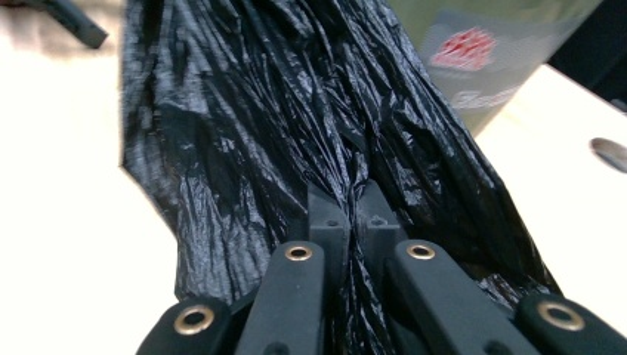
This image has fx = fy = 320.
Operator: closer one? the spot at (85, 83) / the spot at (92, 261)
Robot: the spot at (92, 261)
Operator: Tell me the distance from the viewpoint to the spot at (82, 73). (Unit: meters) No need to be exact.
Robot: 0.27 metres
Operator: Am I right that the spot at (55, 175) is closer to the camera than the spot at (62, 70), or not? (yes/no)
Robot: yes
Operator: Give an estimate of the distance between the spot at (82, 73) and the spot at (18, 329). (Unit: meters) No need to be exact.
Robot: 0.20 metres
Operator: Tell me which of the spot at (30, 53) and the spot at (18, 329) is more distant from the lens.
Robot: the spot at (30, 53)
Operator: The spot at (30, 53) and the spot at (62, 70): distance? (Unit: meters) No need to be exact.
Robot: 0.04 metres
